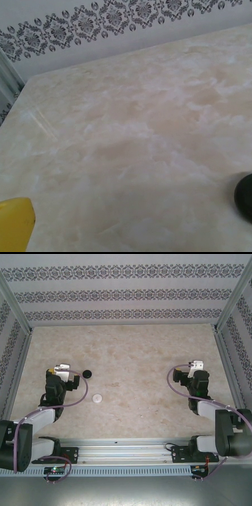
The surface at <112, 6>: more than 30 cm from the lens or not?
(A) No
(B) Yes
(B)
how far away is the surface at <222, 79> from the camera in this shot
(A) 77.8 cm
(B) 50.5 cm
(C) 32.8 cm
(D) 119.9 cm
(C)
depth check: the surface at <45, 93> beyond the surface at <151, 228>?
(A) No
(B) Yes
(B)
